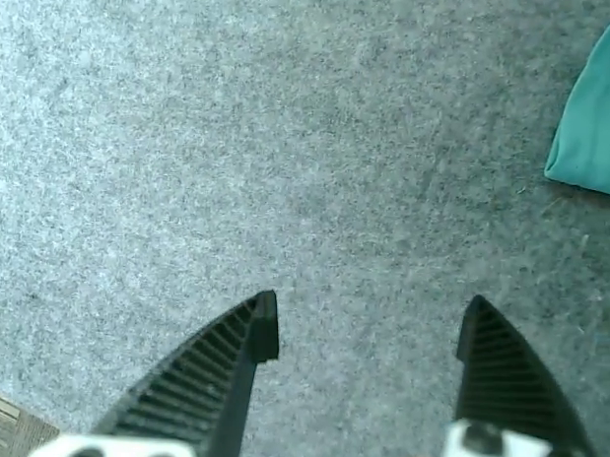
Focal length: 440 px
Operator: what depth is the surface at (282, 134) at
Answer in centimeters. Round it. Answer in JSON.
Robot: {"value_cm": 27}
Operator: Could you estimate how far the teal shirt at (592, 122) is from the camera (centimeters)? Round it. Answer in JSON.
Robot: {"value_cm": 24}
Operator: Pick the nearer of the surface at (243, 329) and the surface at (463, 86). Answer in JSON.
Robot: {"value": "surface at (243, 329)"}
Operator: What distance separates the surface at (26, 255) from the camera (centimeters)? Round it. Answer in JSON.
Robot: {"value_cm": 30}
